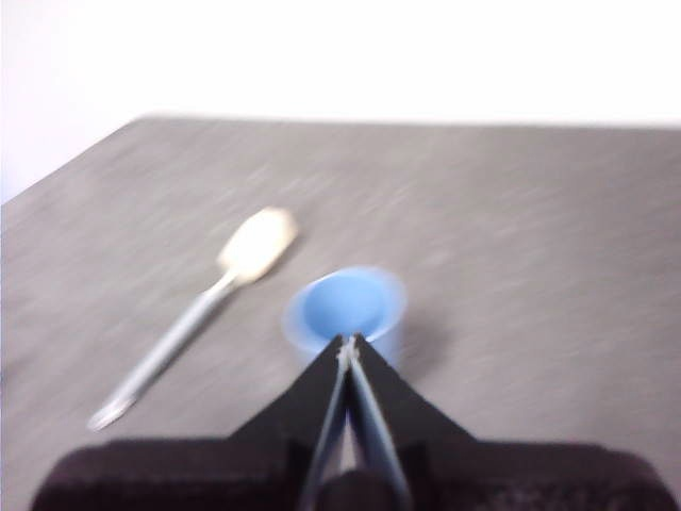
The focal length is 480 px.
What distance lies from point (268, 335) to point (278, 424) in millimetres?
425

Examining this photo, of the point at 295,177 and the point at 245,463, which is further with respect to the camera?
the point at 295,177

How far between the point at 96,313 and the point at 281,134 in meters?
0.447

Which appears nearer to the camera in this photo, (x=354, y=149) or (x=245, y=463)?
(x=245, y=463)

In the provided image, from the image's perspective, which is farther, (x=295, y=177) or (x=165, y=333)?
(x=295, y=177)

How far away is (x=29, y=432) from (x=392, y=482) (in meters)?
0.501

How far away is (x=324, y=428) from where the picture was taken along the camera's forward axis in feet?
0.281

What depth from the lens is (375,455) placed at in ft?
0.299

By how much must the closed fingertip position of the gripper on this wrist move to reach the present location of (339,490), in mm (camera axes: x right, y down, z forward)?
(-1, 10, -61)

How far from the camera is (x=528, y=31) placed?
0.664 metres

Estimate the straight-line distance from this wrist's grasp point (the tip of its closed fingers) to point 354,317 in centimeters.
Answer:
28.8

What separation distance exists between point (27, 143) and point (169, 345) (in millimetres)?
980

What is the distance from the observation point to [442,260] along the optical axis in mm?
544

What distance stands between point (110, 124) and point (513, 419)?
3.420ft

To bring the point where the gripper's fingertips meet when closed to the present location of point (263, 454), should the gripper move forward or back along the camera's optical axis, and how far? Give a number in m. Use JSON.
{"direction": "back", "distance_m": 0.078}

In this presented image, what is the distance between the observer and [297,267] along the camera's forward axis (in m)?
0.576

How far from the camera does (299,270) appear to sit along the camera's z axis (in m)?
0.572

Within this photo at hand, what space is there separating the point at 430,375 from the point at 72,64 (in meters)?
1.004

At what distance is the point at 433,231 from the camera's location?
0.587 metres

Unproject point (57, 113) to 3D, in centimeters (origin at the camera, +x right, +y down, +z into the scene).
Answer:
(-66.7, -32.3, 110.6)

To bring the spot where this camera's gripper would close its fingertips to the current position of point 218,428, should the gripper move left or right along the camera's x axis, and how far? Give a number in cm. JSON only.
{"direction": "left", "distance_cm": 11.4}

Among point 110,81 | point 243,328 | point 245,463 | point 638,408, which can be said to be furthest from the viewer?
point 110,81

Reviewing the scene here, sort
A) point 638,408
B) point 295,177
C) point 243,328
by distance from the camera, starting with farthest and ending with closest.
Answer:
1. point 295,177
2. point 243,328
3. point 638,408

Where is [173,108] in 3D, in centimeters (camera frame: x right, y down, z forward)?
(-35.8, -29.9, 98.7)

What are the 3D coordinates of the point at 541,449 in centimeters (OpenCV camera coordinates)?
(2.3, 2.3, 5.8)

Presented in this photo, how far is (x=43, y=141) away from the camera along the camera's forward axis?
116.6 centimetres

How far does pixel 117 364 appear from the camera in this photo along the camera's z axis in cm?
50.2
